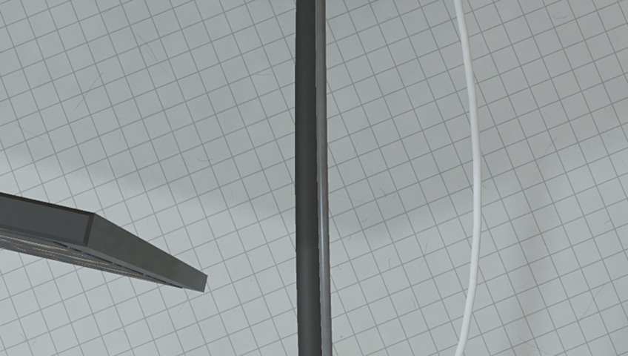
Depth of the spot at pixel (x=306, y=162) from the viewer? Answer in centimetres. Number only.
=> 67
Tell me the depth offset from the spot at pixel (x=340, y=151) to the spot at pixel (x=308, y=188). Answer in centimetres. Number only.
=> -19
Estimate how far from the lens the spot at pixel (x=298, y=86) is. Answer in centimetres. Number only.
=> 68
